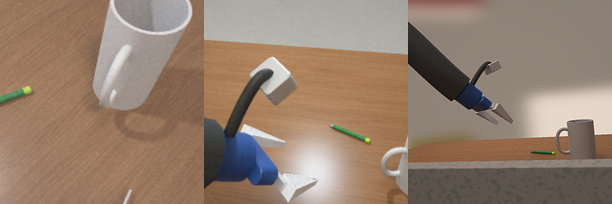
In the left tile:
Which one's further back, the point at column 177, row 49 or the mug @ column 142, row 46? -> the point at column 177, row 49
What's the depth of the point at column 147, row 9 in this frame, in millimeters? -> 301 mm
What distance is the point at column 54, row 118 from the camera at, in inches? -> 12.1 in
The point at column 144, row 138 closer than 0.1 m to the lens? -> no
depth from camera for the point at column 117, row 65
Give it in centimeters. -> 23.9 cm
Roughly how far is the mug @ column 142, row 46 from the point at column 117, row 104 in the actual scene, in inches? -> 3.5 in
